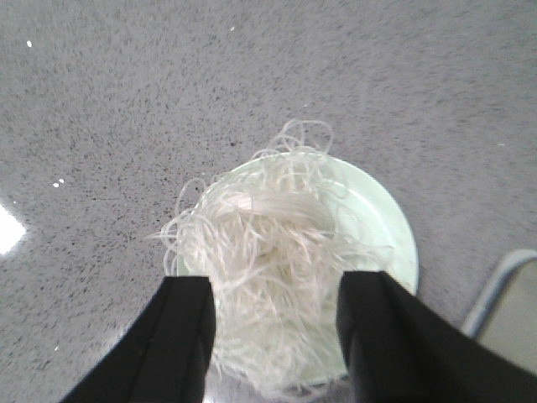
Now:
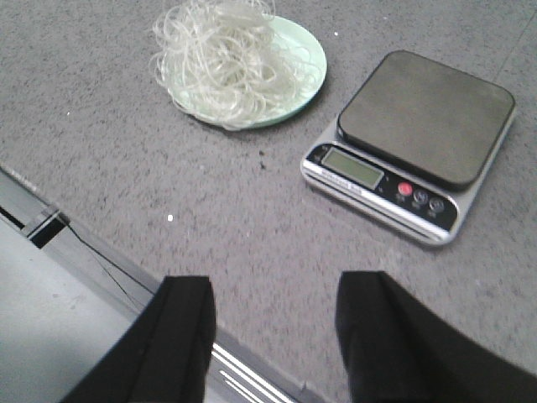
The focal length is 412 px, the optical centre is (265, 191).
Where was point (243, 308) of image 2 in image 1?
out of view
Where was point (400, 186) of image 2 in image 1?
out of view
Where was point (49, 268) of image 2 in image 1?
hidden
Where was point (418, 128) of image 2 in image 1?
out of view
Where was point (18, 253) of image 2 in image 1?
hidden
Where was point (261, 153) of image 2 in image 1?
out of view
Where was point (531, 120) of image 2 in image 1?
out of view
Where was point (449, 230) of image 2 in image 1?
out of view
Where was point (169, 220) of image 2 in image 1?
out of view
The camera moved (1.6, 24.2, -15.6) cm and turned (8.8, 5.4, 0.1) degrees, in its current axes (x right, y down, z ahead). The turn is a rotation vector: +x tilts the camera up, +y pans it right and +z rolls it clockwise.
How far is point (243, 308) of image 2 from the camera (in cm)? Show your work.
Match in image 1: out of view, so can't triangulate
Depth: about 33.3 cm
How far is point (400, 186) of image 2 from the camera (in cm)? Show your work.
Match in image 1: out of view, so can't triangulate
Depth: about 36.9 cm
